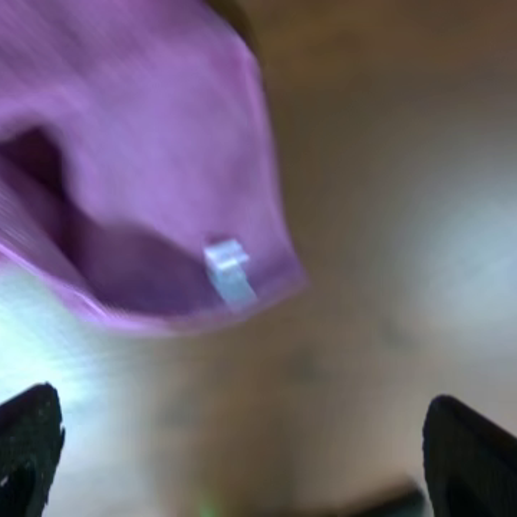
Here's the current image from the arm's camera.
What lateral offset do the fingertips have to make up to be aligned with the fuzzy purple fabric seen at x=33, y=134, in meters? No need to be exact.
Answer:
0.09 m to the left.
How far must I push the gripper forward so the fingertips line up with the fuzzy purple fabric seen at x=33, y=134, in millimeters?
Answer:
141 mm.
